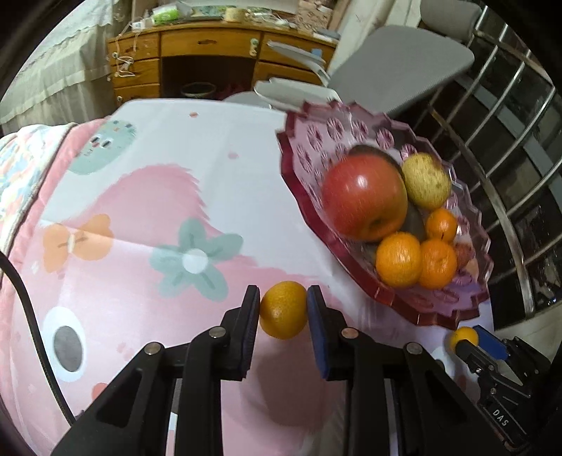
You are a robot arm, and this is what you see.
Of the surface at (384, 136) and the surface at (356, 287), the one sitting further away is the surface at (384, 136).
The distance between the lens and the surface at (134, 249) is 15.4cm.
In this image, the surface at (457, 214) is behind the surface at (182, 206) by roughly 3.0cm.
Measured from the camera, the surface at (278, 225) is 19.7cm away.
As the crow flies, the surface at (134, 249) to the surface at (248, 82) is 129.7cm.
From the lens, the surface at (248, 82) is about 104.3cm away.
